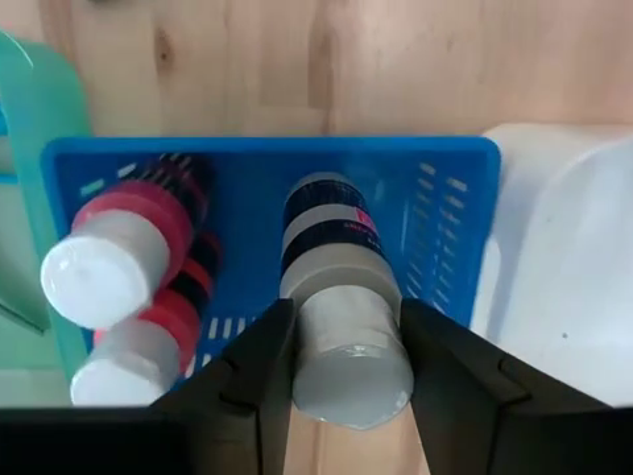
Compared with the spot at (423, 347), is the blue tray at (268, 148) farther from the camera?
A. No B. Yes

B

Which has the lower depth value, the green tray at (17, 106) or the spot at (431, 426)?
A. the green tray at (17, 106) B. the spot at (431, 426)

B

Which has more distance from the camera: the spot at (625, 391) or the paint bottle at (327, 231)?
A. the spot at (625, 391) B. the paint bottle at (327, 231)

A

